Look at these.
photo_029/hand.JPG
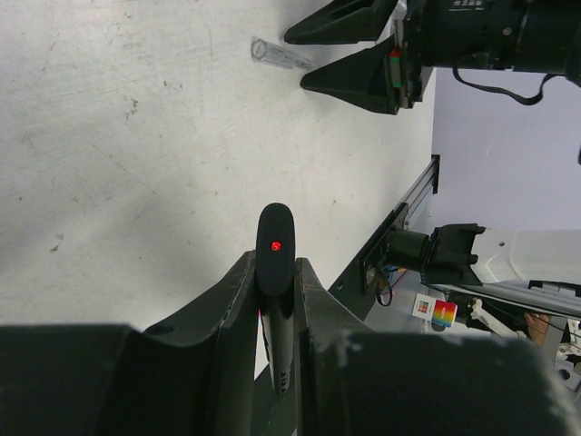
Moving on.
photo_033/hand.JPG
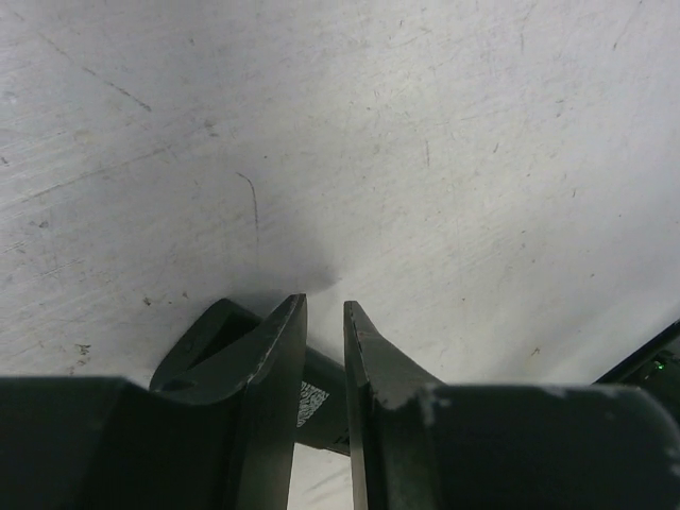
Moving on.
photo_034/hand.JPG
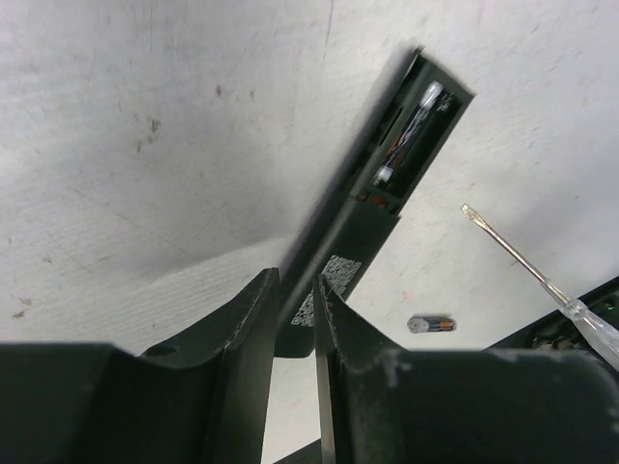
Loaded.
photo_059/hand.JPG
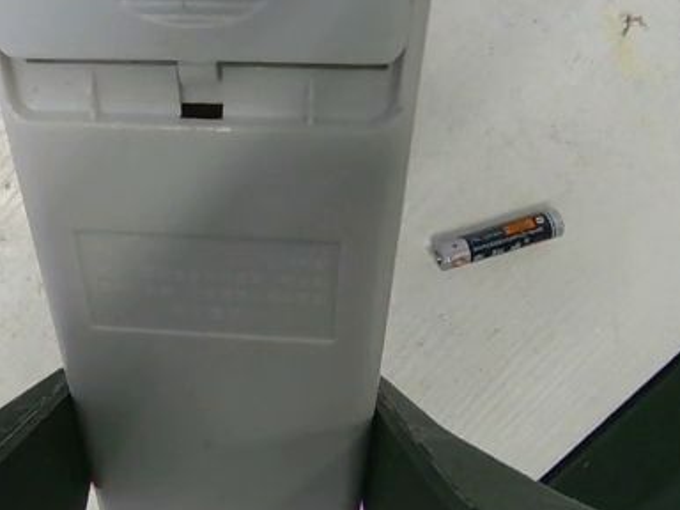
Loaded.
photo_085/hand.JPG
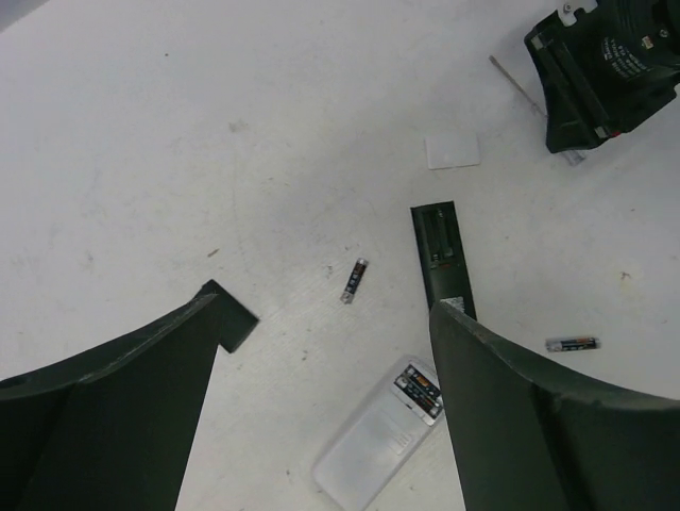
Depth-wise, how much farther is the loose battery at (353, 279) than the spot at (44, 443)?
by 31.4 cm
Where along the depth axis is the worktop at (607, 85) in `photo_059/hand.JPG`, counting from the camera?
About 24.4 cm.
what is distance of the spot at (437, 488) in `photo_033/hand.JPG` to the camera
Around 2.9 cm.
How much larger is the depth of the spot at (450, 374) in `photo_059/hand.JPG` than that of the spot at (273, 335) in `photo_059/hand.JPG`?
15.2 cm, approximately.
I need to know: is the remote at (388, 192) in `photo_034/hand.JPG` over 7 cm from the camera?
Yes.
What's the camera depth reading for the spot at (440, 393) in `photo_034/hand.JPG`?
The depth is 3.2 cm.
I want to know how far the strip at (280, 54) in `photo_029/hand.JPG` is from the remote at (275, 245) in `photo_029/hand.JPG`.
The distance is about 21.0 cm.
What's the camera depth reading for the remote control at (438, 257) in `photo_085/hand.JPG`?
The camera is 37.0 cm from the remote control at (438, 257) in `photo_085/hand.JPG`.
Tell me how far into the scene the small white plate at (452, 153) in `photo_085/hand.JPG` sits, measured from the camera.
Somewhere near 39.4 cm.
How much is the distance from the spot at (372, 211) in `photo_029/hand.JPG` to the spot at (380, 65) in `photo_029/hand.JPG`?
Straight line: 25.9 cm.
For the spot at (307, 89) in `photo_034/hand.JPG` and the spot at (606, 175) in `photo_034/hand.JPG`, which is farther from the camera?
I'd go with the spot at (606, 175) in `photo_034/hand.JPG`.
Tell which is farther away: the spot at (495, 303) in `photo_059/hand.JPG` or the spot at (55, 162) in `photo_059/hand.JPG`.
The spot at (495, 303) in `photo_059/hand.JPG` is farther.
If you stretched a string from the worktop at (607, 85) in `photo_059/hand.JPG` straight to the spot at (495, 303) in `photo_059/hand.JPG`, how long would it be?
It's about 8.0 cm.
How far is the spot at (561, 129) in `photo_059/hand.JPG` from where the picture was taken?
Looks like 24.5 cm.
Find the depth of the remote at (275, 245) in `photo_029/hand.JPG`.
About 12.8 cm.
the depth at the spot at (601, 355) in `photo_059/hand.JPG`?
Roughly 26.9 cm from the viewpoint.
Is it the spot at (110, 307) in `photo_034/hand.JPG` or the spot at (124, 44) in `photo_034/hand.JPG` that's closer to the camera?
The closer one is the spot at (124, 44) in `photo_034/hand.JPG`.
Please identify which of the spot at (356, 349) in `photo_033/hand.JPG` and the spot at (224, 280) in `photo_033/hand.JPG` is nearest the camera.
The spot at (356, 349) in `photo_033/hand.JPG`, by the look of it.
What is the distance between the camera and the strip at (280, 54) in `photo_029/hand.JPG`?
28.3 cm.
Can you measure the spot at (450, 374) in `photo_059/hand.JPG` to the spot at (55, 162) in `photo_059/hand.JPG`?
It's about 19.4 cm.
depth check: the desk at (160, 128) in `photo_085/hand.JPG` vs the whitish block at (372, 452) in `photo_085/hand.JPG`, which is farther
The desk is the more distant one.
